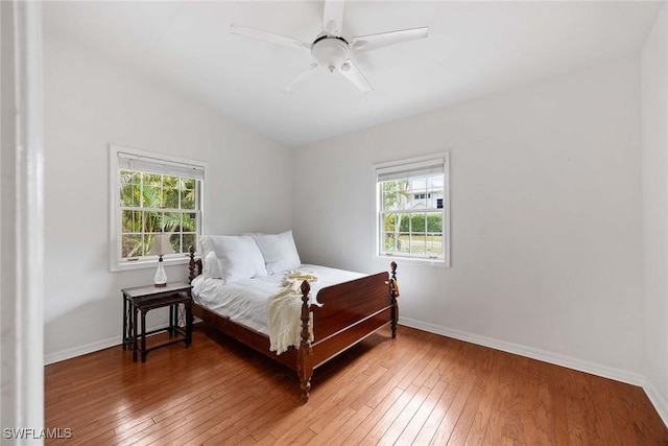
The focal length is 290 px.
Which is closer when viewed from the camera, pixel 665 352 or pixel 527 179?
pixel 665 352

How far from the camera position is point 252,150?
4.10 metres

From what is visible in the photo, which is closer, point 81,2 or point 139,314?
point 81,2

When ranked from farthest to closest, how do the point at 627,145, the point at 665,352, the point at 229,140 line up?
the point at 229,140 > the point at 627,145 > the point at 665,352

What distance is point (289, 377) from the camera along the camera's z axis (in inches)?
91.0

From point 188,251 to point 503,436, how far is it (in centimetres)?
344

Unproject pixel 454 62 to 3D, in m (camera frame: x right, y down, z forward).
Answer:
(1.05, -1.40, 2.49)

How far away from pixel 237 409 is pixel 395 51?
303 centimetres

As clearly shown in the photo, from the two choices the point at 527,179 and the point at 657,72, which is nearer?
the point at 657,72

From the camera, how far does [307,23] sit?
2256mm

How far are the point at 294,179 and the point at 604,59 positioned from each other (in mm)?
3759

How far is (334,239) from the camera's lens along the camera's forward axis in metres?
4.11

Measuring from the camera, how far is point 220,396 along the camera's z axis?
209 centimetres

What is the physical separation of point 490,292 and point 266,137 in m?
3.57

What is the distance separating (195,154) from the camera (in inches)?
137

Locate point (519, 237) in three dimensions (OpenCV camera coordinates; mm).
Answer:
(1752, 138, 2699)

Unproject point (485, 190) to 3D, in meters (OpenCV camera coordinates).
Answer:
(1.54, -0.33, 2.89)

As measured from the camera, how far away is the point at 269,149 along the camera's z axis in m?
4.36

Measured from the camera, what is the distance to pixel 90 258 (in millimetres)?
2742

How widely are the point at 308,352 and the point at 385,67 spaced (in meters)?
2.53

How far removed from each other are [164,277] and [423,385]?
8.68 ft

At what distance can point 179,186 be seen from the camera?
3.43 m

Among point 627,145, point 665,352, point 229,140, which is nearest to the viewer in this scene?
point 665,352
